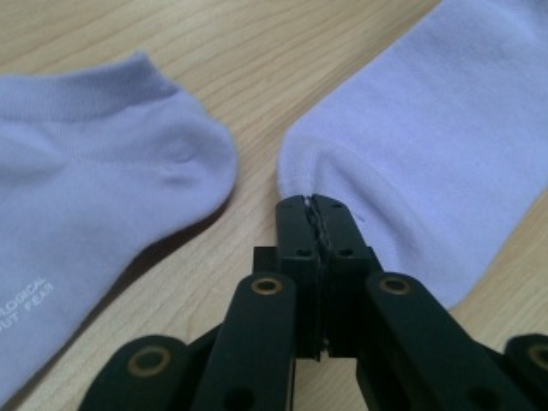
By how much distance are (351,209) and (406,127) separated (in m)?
0.043

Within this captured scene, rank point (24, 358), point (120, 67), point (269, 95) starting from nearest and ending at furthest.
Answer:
point (24, 358)
point (120, 67)
point (269, 95)

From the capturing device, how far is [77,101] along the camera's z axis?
0.132 m

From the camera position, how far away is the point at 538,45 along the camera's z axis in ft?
0.500

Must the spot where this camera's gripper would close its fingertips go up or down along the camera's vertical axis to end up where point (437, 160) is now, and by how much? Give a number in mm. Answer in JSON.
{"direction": "up", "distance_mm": 19}

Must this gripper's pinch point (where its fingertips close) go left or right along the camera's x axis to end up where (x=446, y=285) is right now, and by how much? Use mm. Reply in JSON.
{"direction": "right", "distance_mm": 45}

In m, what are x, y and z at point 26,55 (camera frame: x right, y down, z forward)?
(-0.100, -0.061, 0.148)

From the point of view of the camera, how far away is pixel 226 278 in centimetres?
12.5

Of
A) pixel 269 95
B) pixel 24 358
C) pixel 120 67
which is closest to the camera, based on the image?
pixel 24 358

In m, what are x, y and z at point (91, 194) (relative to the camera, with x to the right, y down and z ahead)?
(-0.061, -0.004, 0.123)

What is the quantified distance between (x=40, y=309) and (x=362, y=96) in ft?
0.429

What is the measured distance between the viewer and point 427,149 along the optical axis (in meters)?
0.138

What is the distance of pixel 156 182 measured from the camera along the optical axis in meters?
0.129

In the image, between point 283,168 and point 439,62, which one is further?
point 439,62

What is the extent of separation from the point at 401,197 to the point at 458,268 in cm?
2.8

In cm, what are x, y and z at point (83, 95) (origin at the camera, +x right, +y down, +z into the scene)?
(-6.9, -4.0, 13.2)

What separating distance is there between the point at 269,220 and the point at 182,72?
0.073m

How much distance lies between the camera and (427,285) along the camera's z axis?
11.2 centimetres

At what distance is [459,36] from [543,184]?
0.220 feet

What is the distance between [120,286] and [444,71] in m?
0.144

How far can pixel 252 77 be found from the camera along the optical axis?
0.158 meters

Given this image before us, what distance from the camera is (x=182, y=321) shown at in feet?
0.386

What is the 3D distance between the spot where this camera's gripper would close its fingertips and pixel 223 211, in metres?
0.034

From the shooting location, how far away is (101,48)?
15.4 centimetres

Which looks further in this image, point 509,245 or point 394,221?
point 509,245

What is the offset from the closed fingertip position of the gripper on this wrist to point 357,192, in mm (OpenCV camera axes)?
(19, -6, 12)
